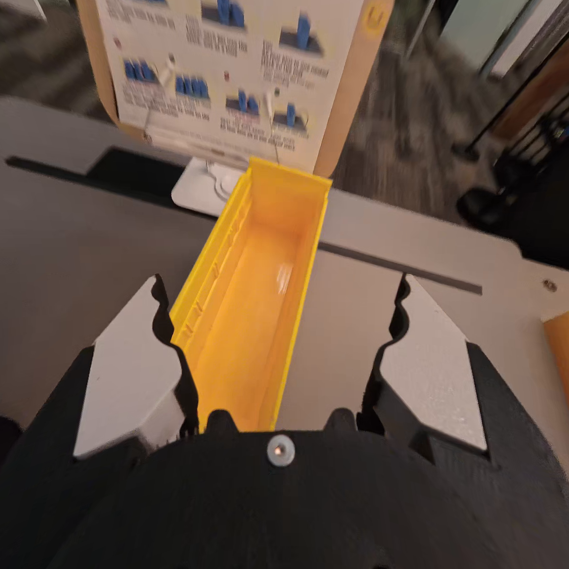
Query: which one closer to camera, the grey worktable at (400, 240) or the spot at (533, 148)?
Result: grey worktable at (400, 240)
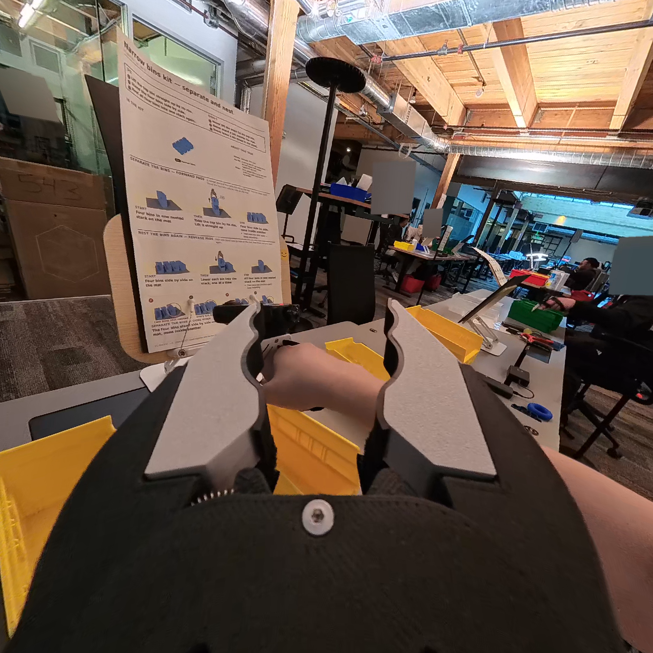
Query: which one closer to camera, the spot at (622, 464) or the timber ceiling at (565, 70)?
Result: spot at (622, 464)
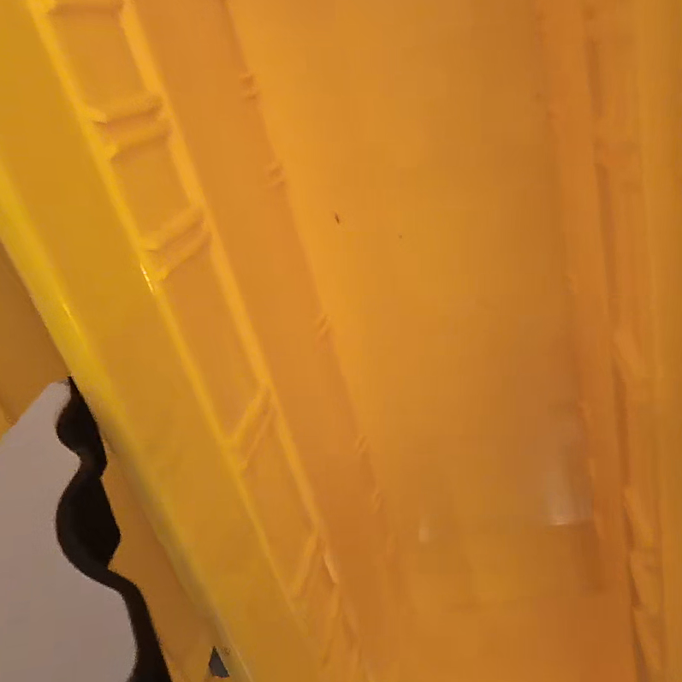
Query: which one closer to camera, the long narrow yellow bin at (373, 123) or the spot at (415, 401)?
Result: long narrow yellow bin at (373, 123)
